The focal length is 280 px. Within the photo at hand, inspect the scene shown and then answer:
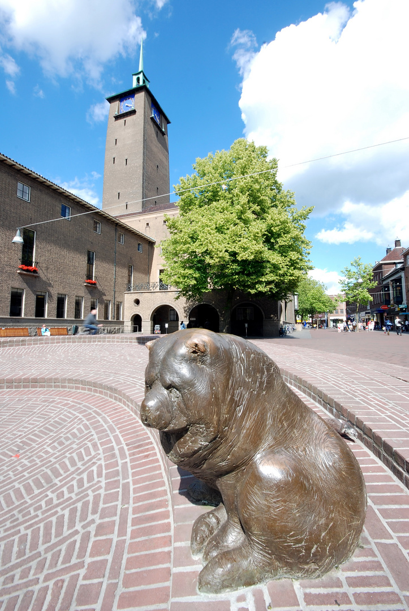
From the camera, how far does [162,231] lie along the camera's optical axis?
113 ft

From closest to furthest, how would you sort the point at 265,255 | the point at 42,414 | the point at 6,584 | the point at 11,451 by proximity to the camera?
the point at 6,584, the point at 11,451, the point at 42,414, the point at 265,255

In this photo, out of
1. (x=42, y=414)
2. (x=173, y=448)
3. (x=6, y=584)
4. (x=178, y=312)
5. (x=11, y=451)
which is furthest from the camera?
(x=178, y=312)

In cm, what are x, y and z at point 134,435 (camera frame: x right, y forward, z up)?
(-86, 343, -160)

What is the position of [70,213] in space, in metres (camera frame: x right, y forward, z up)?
(-10.96, 22.80, 7.59)

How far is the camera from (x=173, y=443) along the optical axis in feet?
4.16

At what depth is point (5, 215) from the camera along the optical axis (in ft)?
57.8

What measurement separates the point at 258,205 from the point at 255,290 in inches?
206

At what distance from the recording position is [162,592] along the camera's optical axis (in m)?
1.38

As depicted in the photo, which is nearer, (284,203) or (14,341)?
(14,341)

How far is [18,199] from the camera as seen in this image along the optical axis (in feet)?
60.6

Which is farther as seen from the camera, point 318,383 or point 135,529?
point 318,383

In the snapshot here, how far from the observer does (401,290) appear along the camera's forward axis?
45.0m

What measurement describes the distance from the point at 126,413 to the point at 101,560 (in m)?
2.45

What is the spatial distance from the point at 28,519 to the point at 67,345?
916cm

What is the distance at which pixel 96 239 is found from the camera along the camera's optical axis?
25.4 meters

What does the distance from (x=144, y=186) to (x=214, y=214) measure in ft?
83.7

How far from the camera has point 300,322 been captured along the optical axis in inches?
2616

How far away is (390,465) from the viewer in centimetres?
212

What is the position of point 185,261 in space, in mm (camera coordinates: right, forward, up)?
(-1151, 17125, 2704)

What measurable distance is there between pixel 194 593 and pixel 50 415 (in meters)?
4.17

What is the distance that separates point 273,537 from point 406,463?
4.40 ft

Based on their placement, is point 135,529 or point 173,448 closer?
point 173,448
